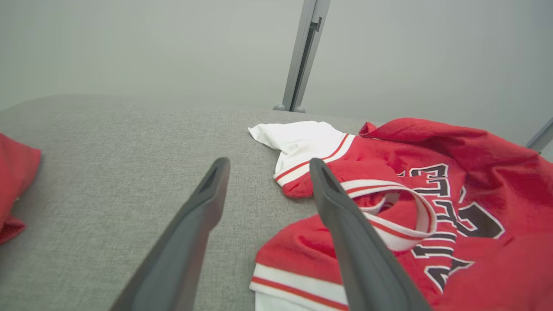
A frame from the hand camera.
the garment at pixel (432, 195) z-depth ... 8.5 in
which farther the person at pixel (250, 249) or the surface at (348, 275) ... not in view
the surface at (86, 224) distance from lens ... 6.3 in
